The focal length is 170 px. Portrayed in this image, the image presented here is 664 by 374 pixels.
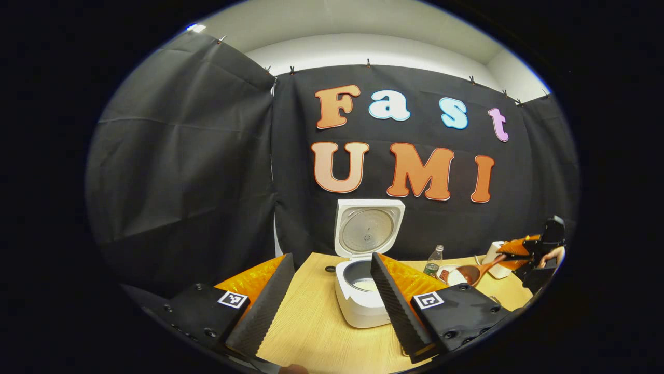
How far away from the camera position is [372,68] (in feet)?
2.490

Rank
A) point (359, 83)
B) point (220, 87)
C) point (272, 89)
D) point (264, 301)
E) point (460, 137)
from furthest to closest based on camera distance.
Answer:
point (272, 89), point (359, 83), point (460, 137), point (220, 87), point (264, 301)

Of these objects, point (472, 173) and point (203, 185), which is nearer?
point (203, 185)

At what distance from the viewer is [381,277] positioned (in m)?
0.112

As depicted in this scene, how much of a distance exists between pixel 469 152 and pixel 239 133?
1.248 metres

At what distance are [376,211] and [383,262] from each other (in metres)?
0.399

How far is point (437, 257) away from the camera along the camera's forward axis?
1.595 ft

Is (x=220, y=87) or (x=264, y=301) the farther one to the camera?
(x=220, y=87)

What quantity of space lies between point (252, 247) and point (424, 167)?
1071 millimetres

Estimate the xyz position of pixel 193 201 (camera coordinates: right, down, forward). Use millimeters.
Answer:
(-549, 55, 491)

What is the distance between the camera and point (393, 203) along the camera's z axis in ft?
1.669

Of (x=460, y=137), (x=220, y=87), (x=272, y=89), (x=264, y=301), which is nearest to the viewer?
(x=264, y=301)

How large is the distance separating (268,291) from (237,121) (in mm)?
873

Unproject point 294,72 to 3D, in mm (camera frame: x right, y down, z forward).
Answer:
(-267, -946, 886)

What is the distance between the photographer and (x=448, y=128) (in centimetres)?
69.3

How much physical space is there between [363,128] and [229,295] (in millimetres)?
908

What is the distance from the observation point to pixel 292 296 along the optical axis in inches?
19.32

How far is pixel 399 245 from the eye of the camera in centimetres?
83.4

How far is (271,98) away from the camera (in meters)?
0.910

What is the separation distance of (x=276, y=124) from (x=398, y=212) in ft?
2.994

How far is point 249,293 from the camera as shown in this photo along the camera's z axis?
0.248ft

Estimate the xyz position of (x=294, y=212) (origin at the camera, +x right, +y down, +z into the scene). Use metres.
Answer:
(-0.234, 0.166, 1.028)

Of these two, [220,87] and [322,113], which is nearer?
[220,87]
